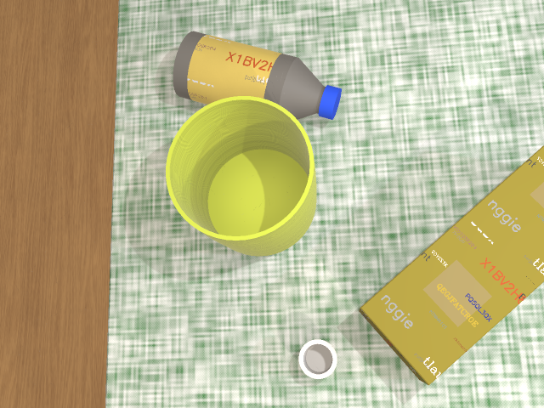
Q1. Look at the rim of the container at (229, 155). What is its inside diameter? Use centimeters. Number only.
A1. 11.1

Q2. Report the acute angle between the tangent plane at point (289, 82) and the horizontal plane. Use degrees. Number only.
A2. 33

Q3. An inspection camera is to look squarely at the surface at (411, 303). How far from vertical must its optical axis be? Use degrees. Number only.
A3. 0

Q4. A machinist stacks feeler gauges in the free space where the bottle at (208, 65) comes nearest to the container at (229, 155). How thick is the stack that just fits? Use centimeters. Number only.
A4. 1.4

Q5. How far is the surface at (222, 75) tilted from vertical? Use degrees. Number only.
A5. 66

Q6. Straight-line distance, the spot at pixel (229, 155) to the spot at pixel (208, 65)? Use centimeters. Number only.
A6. 8.9

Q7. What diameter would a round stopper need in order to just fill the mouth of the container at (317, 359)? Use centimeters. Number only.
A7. 2.5

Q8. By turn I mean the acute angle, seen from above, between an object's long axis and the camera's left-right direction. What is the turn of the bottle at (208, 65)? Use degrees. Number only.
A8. 19

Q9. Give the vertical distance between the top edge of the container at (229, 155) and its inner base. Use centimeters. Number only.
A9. 11.2

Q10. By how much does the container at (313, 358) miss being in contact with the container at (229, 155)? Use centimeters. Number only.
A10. 8.5

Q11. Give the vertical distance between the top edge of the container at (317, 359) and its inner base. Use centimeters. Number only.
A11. 2.0

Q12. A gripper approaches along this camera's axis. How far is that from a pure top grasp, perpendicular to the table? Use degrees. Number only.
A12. 15

